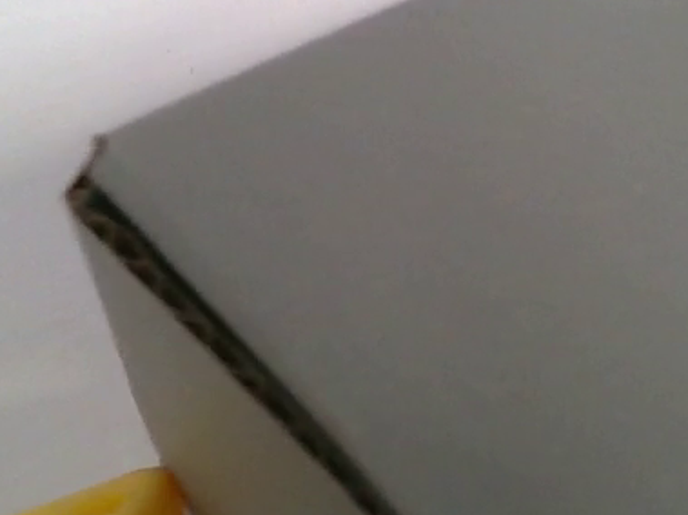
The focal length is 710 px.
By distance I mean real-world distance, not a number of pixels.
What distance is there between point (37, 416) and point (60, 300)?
0.03 metres

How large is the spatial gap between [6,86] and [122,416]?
0.303ft

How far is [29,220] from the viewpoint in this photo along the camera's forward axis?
157 millimetres

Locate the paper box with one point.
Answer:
(523, 262)

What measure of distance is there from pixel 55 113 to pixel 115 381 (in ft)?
0.24

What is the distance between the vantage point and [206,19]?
197 millimetres

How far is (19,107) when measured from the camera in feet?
0.57

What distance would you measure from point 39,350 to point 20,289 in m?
0.01

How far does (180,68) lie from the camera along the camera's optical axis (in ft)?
0.61

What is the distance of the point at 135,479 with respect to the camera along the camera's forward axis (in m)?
0.09

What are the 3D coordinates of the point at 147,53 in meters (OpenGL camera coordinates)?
(-0.052, 0.054, -0.188)

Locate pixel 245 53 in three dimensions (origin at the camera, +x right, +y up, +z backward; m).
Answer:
(-0.027, 0.056, -0.192)

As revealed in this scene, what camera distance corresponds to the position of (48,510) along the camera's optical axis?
0.261ft

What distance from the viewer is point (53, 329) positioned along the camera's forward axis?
146 mm

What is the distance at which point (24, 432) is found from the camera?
135 millimetres
